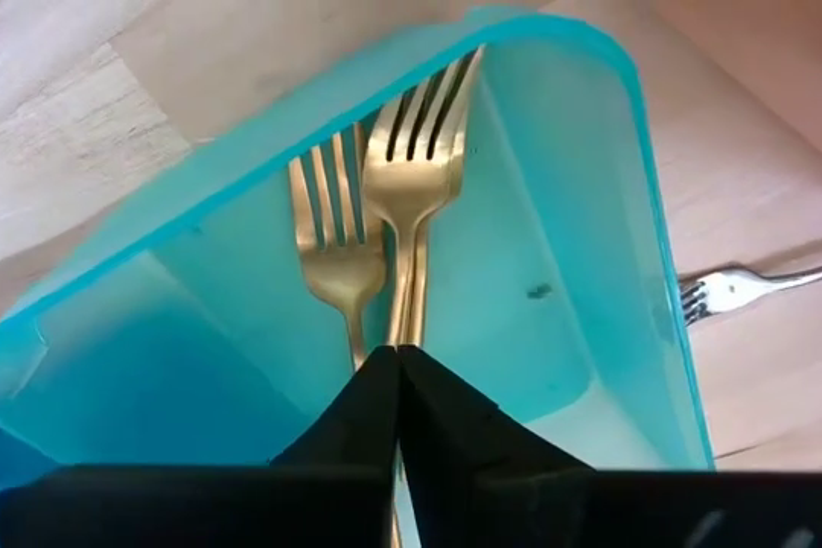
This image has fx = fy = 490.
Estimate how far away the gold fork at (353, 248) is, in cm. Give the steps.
Actual span ≈ 2.6 cm
Endpoints: (300, 260), (383, 242)
Span in pixels = sqrt((383 - 300)^2 + (260 - 242)^2) = 85 px
Depth = focal length * actual span / span in pixels = 490 * 2.6 / 85 = 15.0 cm
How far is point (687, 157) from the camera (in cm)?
14.7
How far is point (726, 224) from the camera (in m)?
0.162
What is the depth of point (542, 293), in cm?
17.4
